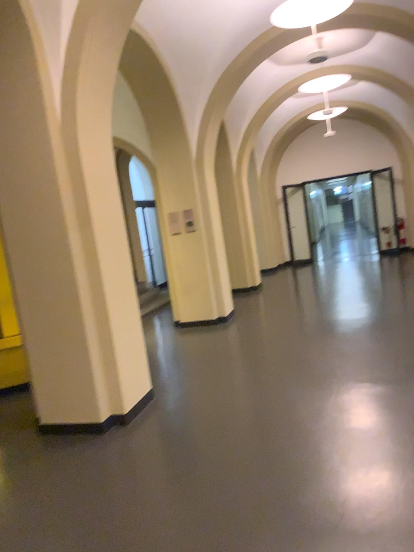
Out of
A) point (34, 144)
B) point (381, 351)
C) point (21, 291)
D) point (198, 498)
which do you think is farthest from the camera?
point (381, 351)

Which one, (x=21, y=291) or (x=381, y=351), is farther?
(x=381, y=351)

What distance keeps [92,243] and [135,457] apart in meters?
1.54

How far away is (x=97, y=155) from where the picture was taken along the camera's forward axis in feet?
11.7

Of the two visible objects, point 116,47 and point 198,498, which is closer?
point 198,498

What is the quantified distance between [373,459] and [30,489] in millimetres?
2038

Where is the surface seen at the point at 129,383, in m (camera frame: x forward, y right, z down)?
(3.73, -0.62, 0.92)

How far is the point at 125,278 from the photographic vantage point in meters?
3.67

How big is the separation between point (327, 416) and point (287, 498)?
37.9 inches

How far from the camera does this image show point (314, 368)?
13.6 feet

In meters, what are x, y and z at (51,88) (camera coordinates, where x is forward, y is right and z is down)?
(3.32, -1.11, -1.31)

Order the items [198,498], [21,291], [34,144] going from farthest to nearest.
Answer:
[21,291], [34,144], [198,498]

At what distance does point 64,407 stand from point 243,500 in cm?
179

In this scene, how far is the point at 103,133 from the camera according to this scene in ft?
11.9

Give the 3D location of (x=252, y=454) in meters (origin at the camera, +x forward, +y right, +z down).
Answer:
(2.81, 0.28, 1.13)

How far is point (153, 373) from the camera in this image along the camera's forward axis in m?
4.54

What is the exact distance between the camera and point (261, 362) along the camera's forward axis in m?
4.55

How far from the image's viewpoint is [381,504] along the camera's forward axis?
220 cm

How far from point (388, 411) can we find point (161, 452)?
155 cm

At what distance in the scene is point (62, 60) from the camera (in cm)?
329

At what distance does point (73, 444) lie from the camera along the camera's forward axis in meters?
3.33

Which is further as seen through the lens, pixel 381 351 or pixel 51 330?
pixel 381 351

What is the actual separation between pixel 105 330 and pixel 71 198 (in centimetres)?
102
